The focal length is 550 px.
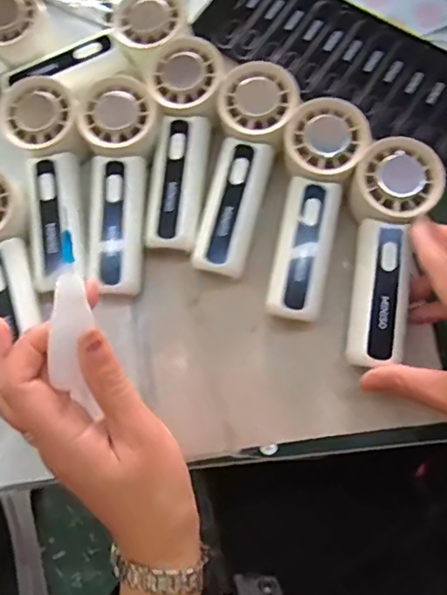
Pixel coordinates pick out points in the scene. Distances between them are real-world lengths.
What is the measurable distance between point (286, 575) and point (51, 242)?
316 millimetres

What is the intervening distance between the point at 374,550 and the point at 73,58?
1.489 ft

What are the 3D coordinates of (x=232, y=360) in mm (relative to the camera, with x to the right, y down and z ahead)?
(7, 45, 397)

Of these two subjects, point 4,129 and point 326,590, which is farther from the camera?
point 326,590

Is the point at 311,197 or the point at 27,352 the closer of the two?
the point at 27,352

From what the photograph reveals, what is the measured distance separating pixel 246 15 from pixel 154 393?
33.2cm

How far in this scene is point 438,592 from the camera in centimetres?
41.1

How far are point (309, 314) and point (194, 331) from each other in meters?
0.085

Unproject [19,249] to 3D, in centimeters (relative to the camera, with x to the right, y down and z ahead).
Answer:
(-14.5, -3.5, 38.9)

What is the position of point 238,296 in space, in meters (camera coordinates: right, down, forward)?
(0.011, -0.001, 0.402)

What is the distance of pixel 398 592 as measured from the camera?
42.3 centimetres

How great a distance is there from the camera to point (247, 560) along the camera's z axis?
0.453 m

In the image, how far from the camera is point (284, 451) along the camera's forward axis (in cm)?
38.0

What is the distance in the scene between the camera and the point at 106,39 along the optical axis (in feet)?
1.389

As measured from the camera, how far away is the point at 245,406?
389mm

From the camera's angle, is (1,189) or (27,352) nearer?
(27,352)

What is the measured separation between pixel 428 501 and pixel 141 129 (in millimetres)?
362

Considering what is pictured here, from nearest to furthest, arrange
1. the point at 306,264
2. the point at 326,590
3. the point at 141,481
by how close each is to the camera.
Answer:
1. the point at 141,481
2. the point at 306,264
3. the point at 326,590

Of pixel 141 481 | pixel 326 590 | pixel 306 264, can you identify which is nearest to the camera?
pixel 141 481

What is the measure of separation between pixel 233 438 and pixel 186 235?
0.145 meters

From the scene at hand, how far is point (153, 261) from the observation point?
410 mm

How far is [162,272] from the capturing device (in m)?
0.408

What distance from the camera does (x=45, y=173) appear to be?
0.395 meters
